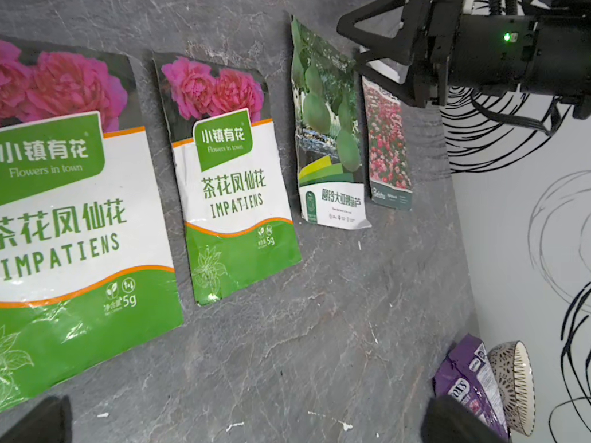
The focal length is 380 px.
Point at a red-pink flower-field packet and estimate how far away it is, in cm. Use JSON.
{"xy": [29, 149], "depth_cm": 17.3}
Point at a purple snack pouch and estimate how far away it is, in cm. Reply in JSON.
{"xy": [465, 381], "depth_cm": 48.6}
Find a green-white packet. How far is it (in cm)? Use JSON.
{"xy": [239, 231], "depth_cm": 26.2}
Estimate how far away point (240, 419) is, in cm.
24.6
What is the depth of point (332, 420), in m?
0.314
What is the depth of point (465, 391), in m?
0.480
